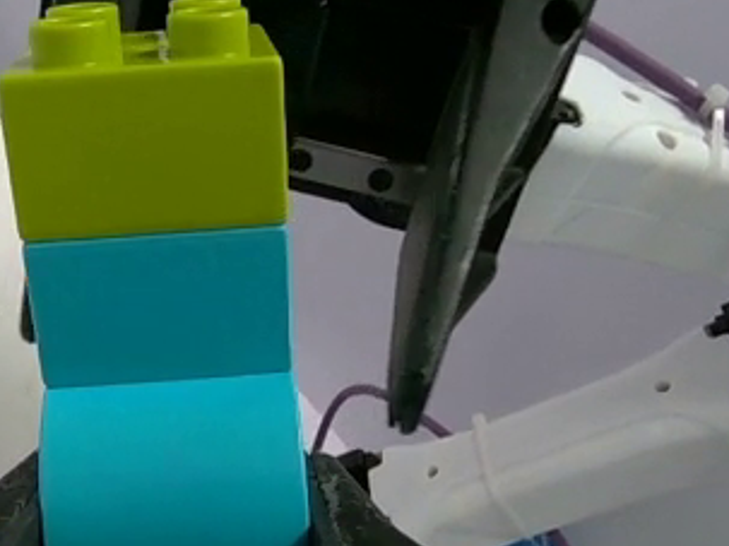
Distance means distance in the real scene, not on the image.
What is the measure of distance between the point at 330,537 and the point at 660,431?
38.2cm

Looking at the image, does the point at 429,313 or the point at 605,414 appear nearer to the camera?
the point at 429,313

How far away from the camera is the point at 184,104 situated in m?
0.106

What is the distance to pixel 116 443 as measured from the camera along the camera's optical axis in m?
0.114

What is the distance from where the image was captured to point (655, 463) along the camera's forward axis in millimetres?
458

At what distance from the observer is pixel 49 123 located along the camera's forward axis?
0.342 ft

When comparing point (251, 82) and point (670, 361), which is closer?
point (251, 82)

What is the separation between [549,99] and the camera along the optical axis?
0.616 ft

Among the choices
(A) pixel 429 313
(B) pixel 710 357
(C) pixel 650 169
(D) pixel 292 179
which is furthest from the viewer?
(B) pixel 710 357

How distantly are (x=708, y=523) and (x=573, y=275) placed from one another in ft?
1.055

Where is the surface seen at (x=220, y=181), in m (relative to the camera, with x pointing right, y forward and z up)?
(-0.017, 0.110, 0.011)

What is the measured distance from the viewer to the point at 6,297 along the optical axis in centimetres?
55.6

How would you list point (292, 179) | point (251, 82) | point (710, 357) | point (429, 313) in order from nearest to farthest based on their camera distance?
point (251, 82), point (429, 313), point (292, 179), point (710, 357)

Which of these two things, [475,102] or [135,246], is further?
[475,102]

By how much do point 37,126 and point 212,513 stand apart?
0.051 meters

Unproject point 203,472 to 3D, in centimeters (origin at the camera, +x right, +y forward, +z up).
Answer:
(-2.0, 11.4, -2.5)

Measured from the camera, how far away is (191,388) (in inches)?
4.66

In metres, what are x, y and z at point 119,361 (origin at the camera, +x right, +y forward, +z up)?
(-0.031, 0.116, -0.011)

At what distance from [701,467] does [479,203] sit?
328 millimetres

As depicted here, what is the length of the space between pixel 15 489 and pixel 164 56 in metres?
0.057

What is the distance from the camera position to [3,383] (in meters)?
0.517

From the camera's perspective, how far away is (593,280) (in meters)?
0.788
